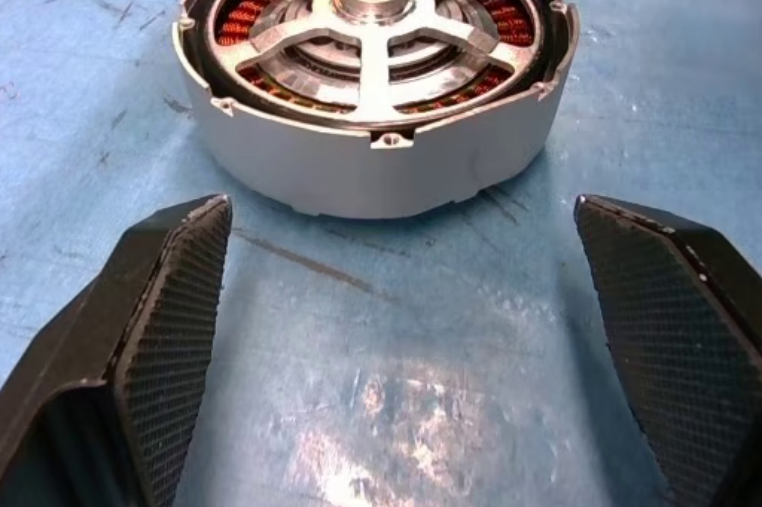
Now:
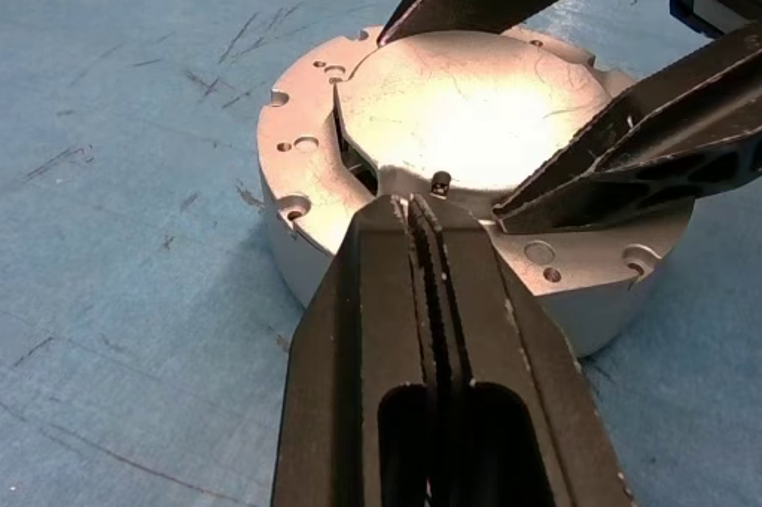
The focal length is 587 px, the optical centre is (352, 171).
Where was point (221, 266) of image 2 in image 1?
[158, 170]
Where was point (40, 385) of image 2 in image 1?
[2, 297]
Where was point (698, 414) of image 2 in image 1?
hidden
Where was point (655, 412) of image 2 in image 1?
[565, 229]
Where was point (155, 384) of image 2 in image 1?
hidden
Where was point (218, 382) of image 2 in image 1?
hidden
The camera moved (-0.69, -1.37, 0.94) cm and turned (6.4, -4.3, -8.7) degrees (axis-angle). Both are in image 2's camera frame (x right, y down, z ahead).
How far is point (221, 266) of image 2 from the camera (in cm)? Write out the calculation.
In image 1: (158, 170)
Lens distortion: small
With the camera's turn undone = (158, 170) rotated by (-6.4, 4.3, 8.7) degrees = (202, 209)
Parallax in y = 209 - 266 = -57 px
Pixels from centre = 209 - 171 = 38 px
Depth = (focal length * move down - pixels from centre * move ahead) / parallax = (587 * (-1.37) - 38 * 0.94) / (-57) = (-804.19 - 35.72) / (-57) = -839.91 / (-57) = 14.7 cm
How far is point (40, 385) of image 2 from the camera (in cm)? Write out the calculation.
In image 1: (2, 297)
Lens distortion: small
With the camera's turn undone = (2, 297) rotated by (-6.4, 4.3, 8.7) degrees = (32, 309)
Parallax in y = 309 - 385 = -76 px
Pixels from centre = 309 - 171 = 138 px
Depth = (focal length * move down - pixels from centre * move ahead) / parallax = (587 * (-1.37) - 138 * 0.94) / (-76) = (-804.19 - 129.72) / (-76) = -933.91 / (-76) = 12.3 cm
